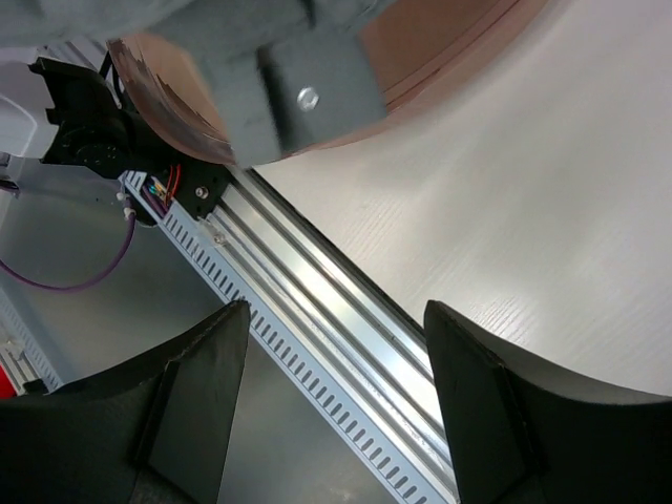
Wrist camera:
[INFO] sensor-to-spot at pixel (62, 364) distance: 63 cm
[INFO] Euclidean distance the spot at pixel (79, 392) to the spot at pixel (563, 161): 33 cm
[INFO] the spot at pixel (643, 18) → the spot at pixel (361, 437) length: 40 cm
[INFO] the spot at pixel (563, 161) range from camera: 31 cm
